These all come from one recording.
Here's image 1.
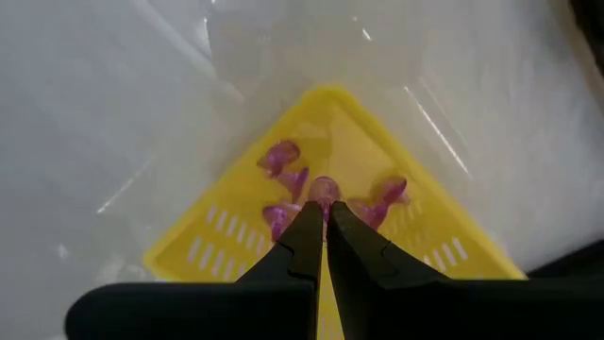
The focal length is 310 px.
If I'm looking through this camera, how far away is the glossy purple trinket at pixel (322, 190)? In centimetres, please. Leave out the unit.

17.3

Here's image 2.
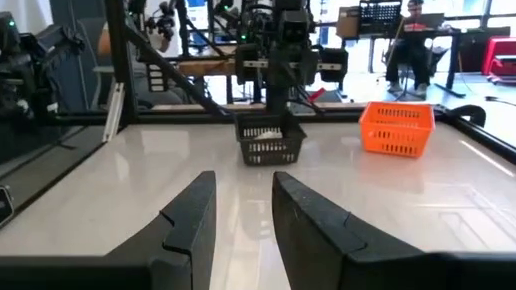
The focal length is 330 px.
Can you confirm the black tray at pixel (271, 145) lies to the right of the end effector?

Yes.

